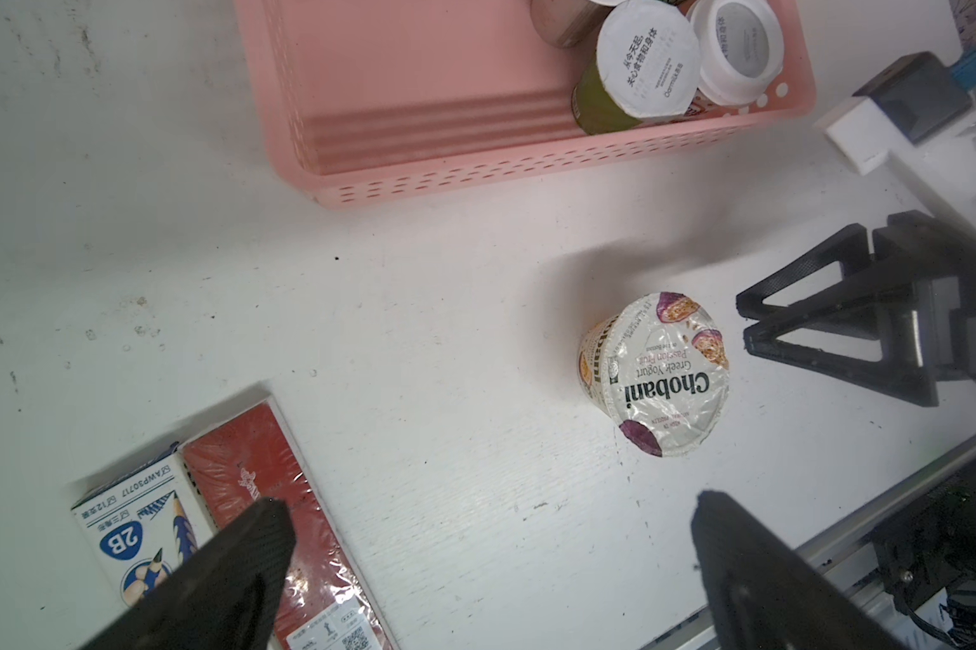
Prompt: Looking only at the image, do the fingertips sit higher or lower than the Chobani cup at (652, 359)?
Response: Lower

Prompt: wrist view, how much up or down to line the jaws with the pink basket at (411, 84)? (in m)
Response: 0.064 metres up

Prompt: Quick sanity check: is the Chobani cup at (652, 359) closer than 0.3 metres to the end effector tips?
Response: Yes

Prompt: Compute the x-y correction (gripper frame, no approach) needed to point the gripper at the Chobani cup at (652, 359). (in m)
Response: 0.090 metres right; 0.064 metres down

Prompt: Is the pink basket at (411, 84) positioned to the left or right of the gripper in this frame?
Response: Left

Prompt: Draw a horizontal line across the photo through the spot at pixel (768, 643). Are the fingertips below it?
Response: No

